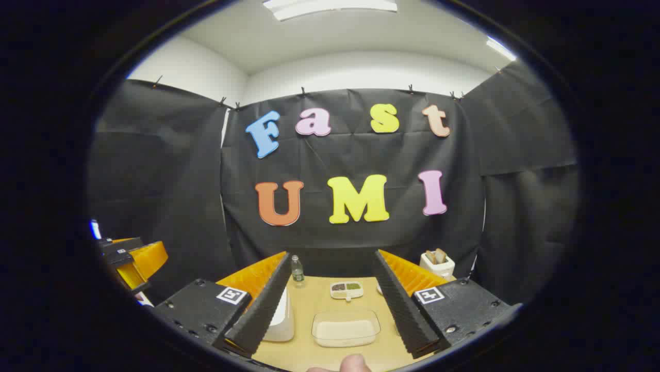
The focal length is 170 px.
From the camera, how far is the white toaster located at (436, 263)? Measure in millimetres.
618 millimetres
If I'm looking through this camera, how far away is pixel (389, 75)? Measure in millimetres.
1314 millimetres
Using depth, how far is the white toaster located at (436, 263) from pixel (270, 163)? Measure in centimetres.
117.5 centimetres
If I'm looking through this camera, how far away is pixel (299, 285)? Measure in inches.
27.9 inches
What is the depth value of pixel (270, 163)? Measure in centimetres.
102.3 centimetres
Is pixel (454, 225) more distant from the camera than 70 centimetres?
Yep
